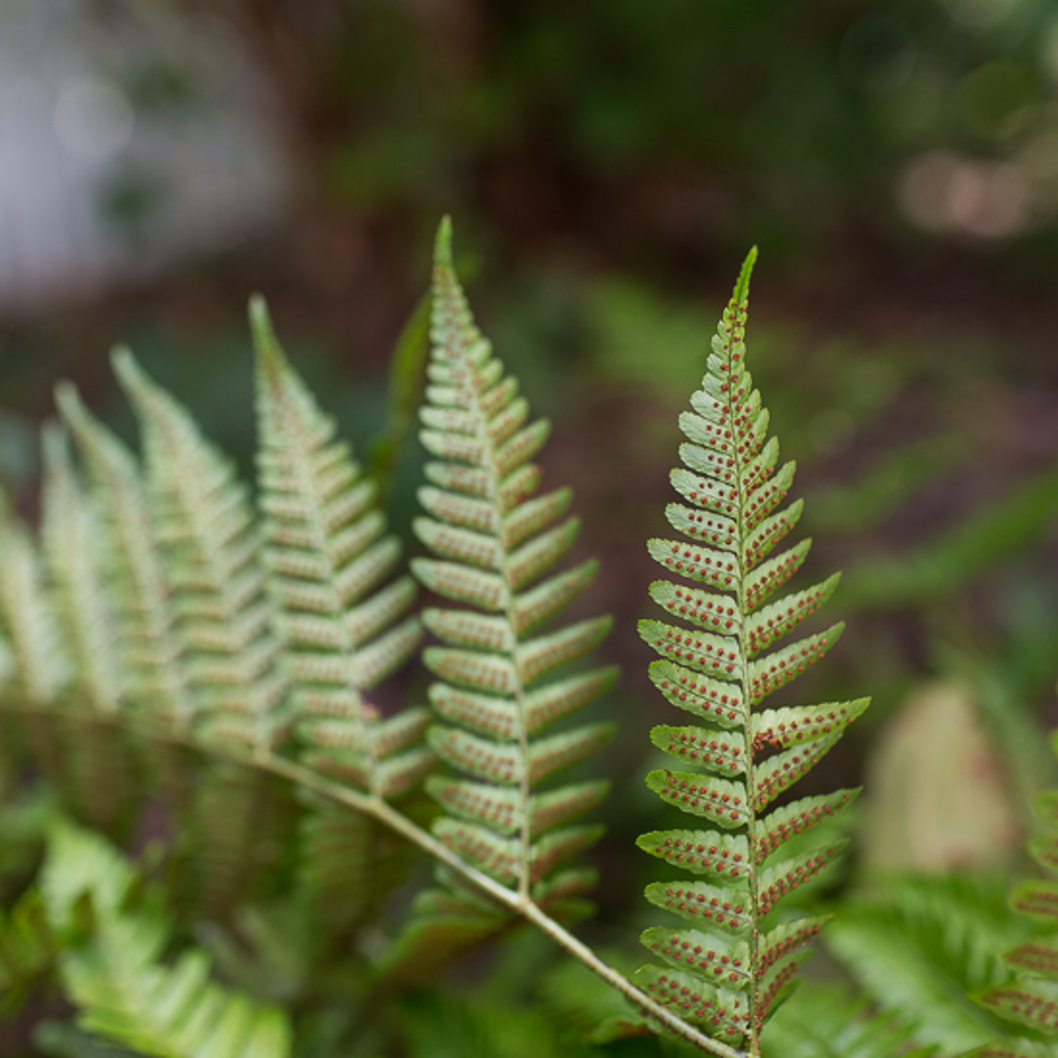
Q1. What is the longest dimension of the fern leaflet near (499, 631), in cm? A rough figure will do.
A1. 11 cm

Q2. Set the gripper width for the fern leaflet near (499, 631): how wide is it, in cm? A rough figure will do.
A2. 3 cm

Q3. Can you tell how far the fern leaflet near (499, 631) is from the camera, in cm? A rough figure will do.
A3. 24 cm

